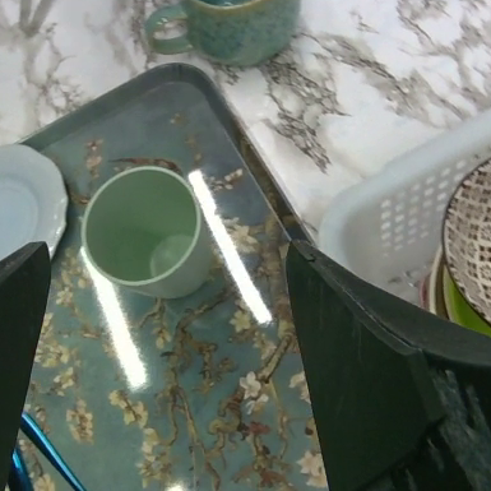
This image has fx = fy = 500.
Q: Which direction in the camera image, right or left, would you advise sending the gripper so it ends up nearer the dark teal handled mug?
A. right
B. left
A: A
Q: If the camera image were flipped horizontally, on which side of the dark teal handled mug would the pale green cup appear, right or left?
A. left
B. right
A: B
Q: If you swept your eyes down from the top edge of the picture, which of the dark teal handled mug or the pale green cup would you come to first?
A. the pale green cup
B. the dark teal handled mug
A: B
